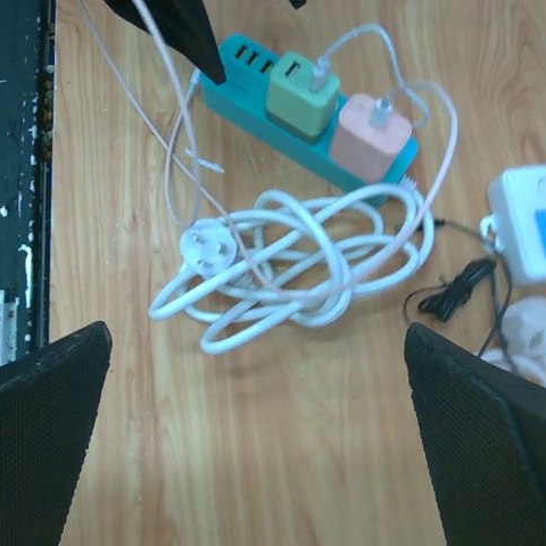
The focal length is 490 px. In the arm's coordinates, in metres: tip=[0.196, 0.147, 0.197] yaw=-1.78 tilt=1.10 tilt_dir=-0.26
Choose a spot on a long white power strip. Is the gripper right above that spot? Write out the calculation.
Long white power strip: at (529, 193)
Where the gripper would land: (243, 363)
Gap right in the image ~ 0.192 m
Gap up in the image ~ 0.111 m
Image right, in the arm's axes = (cos(yaw), sin(yaw)) = (cos(-1.78), sin(-1.78)) = (-0.208, -0.978)
Image up, in the arm's axes = (-sin(yaw), cos(yaw)) = (0.978, -0.208)
Move = gap right * image right + gap up * image up = 0.192 * (-0.208, -0.978) + 0.111 * (0.978, -0.208) = (0.069, -0.211) m
Goal = tip + move = (0.196, 0.147) + (0.069, -0.211) = (0.265, -0.064) m
Distance to move = sqrt(0.069**2 + (-0.211)**2) = 0.222 m
Lined up (within 0.02 m)? 0.222 >= 0.02, so no
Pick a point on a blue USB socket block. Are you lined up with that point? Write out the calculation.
Blue USB socket block: at (234, 99)
Where the gripper would land: (243, 363)
Gap right in the image ~ -0.009 m
Gap up in the image ~ 0.177 m
Image right, in the arm's axes = (cos(yaw), sin(yaw)) = (cos(-1.78), sin(-1.78)) = (-0.208, -0.978)
Image up, in the arm's axes = (-sin(yaw), cos(yaw)) = (0.978, -0.208)
Move = gap right * image right + gap up * image up = -0.009 * (-0.208, -0.978) + 0.177 * (0.978, -0.208) = (0.175, -0.028) m
Goal = tip + move = (0.196, 0.147) + (0.175, -0.028) = (0.371, 0.119) m
Distance to move = sqrt(0.175**2 + (-0.028)**2) = 0.177 m
Lined up (within 0.02 m)? 0.177 >= 0.02, so no
